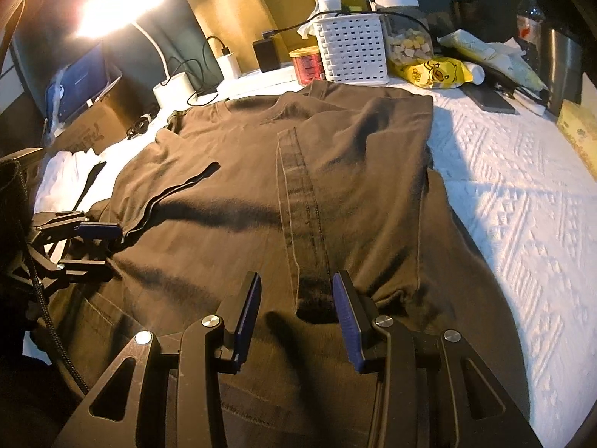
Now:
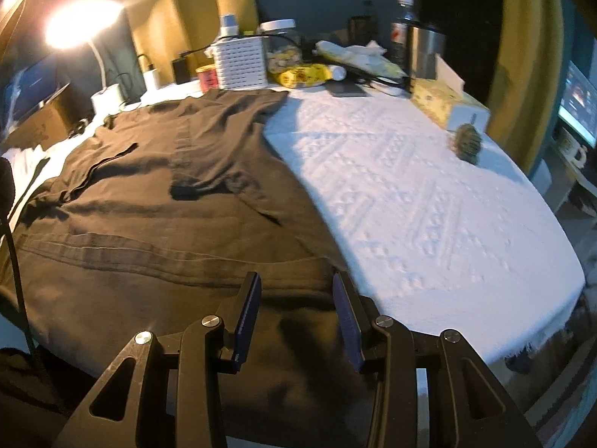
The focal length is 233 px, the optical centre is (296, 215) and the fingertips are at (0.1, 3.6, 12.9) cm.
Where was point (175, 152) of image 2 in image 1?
[286, 198]
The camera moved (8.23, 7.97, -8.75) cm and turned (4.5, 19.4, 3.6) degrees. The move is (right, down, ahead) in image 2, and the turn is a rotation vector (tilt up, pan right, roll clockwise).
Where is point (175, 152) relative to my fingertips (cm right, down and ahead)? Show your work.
Match in image 1: (286, 198)
Lens distortion: too large to triangulate
Depth: about 25.2 cm
Right of the camera: about -14.9 cm
Down from the camera: about -7.7 cm
From the fingertips = (right, down, depth) - fingertips = (-14.9, -7.7, 25.2) - (0.1, 3.6, 12.9) = (-15.0, -11.3, 12.3) cm
Between the fingers? no
